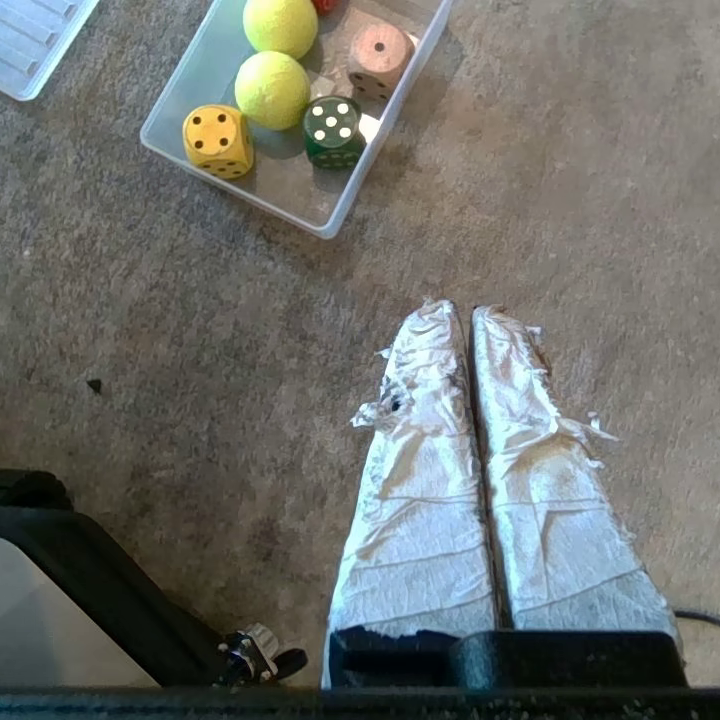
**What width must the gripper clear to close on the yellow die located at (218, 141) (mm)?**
57 millimeters.

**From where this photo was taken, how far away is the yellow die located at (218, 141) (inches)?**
21.9 inches.

